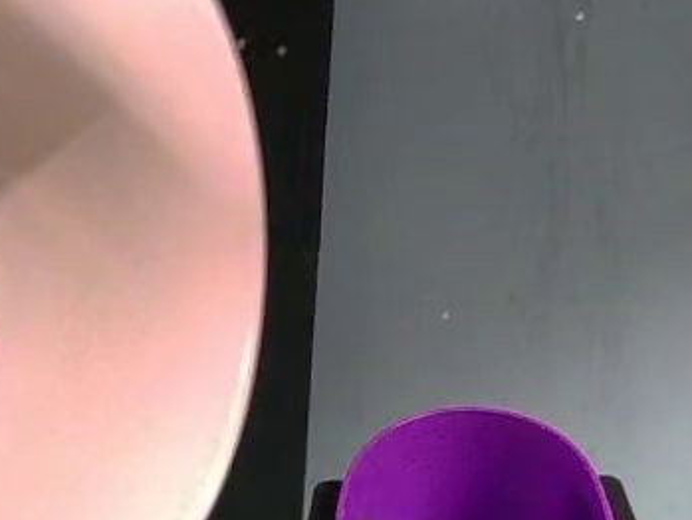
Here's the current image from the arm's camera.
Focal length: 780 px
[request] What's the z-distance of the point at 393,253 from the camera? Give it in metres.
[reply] About 0.801 metres
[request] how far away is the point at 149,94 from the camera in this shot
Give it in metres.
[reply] About 0.194 metres
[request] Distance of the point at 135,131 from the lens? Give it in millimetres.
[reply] About 200 millimetres
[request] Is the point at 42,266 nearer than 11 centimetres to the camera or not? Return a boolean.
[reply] False
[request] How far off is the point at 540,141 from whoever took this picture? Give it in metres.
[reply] About 0.783 metres
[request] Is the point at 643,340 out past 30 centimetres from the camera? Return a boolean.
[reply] True
